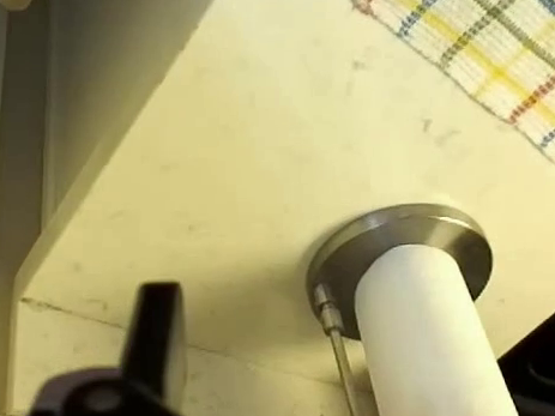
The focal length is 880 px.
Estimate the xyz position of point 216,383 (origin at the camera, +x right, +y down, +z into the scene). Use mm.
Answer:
(-58, 167, 830)

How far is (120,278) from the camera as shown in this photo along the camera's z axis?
2.458ft

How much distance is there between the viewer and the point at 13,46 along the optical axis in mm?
1023

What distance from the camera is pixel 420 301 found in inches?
29.48

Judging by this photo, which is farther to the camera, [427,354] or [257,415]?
[257,415]

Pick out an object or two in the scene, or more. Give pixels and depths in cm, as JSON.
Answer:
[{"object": "paper towel roll", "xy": [447, 377], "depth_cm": 70.0}]

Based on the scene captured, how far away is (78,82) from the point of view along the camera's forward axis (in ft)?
2.92

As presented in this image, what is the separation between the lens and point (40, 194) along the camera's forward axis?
865 millimetres

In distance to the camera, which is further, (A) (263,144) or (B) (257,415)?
(B) (257,415)

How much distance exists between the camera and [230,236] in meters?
0.74

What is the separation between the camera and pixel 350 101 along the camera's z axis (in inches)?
26.22

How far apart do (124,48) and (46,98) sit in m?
0.26

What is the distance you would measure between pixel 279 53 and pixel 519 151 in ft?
0.76

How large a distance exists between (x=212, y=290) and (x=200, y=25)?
272 mm

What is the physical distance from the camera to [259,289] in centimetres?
80.0

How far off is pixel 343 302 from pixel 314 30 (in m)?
0.29

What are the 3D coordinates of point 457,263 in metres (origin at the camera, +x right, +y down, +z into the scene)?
(0.165, 0.051, 0.812)
